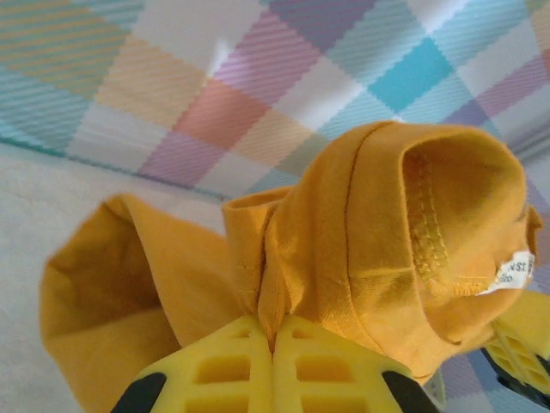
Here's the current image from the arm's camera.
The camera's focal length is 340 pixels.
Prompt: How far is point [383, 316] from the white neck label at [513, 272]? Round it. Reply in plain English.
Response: The 3D distance between point [383, 316] and the white neck label at [513, 272] comes to 3 inches.

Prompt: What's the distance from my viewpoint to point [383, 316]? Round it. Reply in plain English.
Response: Along the camera's viewing axis, point [383, 316] is 3 inches out.

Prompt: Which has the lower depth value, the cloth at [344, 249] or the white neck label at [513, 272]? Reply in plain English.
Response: When the cloth at [344, 249] and the white neck label at [513, 272] are compared by distance to the camera, the closer is the cloth.

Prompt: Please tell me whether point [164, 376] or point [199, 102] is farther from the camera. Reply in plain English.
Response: Comparing how far point [164, 376] and point [199, 102] are from the camera, the farther is point [199, 102].

